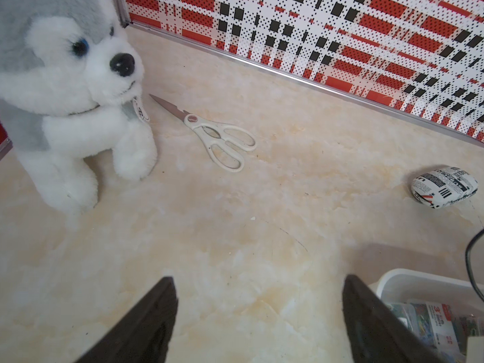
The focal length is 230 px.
What horizontal-and-vertical displacement aligns the gripper with the plush dog?
Answer: 14.2 cm left, then 9.8 cm up
Give me the side offset to the scissors, measured from the fingertips.
Answer: 7.8 cm left
How much farther forward along the tool axis is the plush dog than the fingertips?
Answer: 9.7 cm
How far ahead along the tool axis is the scissors from the TCP?
Answer: 29.4 cm
